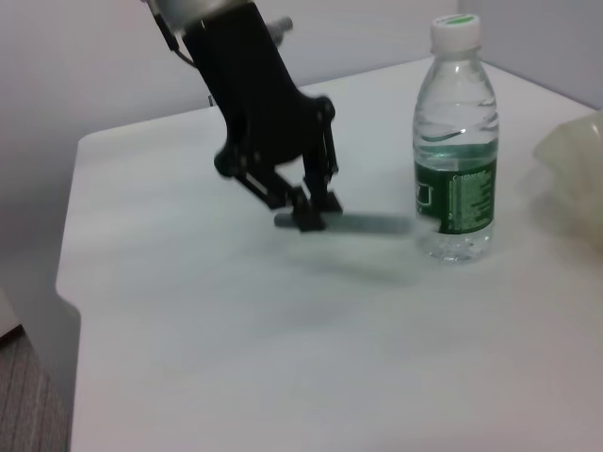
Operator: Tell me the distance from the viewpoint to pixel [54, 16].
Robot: Measured from the camera, pixel [54, 16] is 75.5 cm away.
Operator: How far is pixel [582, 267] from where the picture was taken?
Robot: The distance between the lens and pixel [582, 267] is 42.3 cm.
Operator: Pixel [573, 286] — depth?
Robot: The camera sees pixel [573, 286] at a depth of 40.7 cm.
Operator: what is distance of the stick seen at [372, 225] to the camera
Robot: From the viewpoint of this photo, the stick seen at [372, 225] is 40.5 cm away.
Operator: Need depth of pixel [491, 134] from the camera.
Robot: In this image, the depth of pixel [491, 134] is roughly 39.7 cm.
